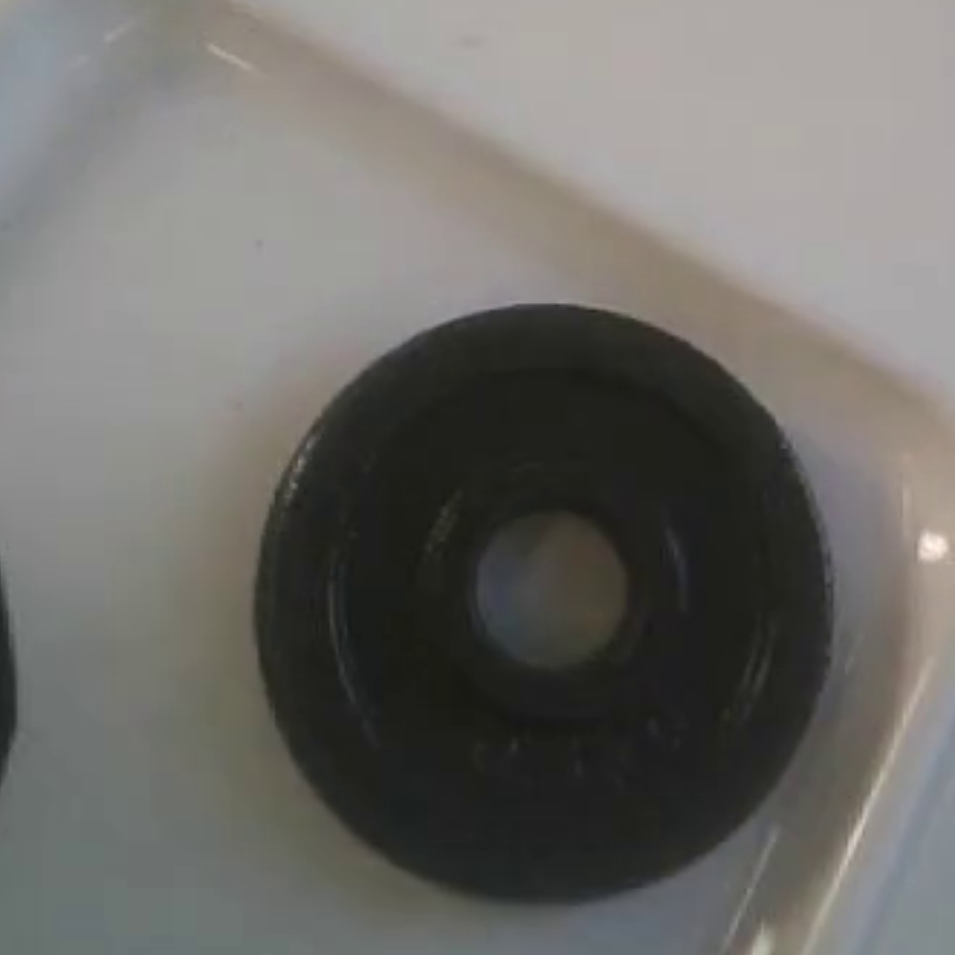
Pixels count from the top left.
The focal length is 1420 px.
Q1. Let me know the depth of the tray near (125, 264).
a) 36 centimetres
b) 25 centimetres
A1. b)

Q2. Determine the physical width of the black plate near (542, 597).
a) 5 centimetres
b) 9 centimetres
c) 1 centimetre
d) 2 centimetres
A2. b)

Q3. distance camera the black plate near (542, 597)
a) 12 centimetres
b) 23 centimetres
A3. b)

